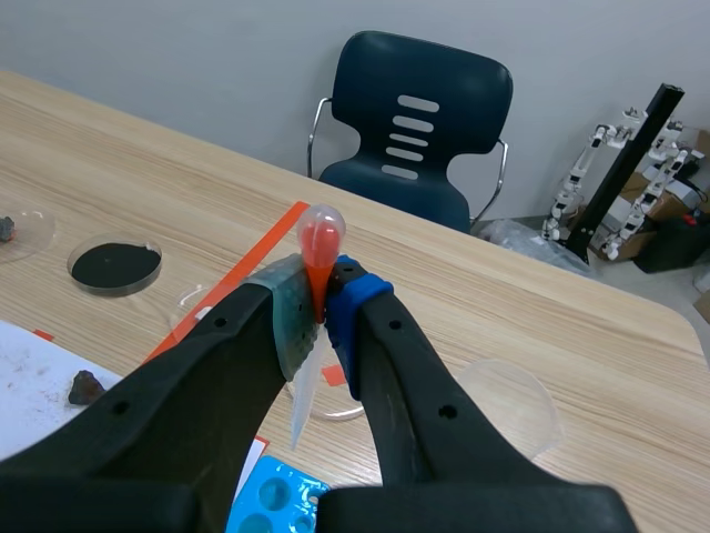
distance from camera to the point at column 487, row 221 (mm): 1895
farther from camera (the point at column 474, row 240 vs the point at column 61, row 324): point at column 474, row 240
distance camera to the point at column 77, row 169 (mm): 564
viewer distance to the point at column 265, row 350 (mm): 96
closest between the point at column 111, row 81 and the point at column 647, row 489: point at column 647, row 489
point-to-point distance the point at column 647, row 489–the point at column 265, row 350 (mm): 432
